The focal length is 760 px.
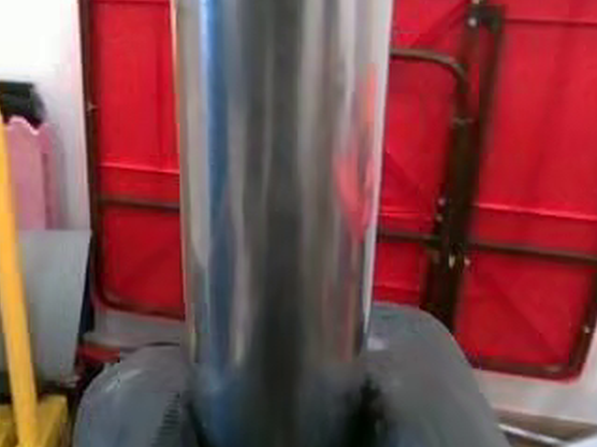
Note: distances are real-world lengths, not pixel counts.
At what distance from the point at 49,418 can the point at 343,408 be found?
54.24 inches

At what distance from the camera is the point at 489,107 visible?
115.6cm

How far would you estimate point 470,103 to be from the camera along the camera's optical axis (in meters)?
1.163

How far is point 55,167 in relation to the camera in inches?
55.01

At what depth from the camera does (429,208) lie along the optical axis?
1.260 meters

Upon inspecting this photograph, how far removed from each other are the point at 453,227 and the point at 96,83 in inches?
24.52

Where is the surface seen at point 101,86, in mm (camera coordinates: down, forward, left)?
(-231, 1264, 332)

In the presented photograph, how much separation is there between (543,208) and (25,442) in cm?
93.0

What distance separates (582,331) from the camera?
1307 mm

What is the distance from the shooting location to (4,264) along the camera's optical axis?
1118mm

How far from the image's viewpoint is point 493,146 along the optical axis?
1.216 meters

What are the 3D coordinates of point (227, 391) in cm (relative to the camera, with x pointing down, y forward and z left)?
(1.7, 7.5, 0.7)

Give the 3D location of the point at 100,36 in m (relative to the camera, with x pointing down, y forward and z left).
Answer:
(-0.308, 1.229, 0.326)

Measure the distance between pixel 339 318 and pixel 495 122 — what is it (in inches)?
46.18

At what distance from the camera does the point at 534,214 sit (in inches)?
49.16

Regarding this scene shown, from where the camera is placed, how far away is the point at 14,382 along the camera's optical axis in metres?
1.211
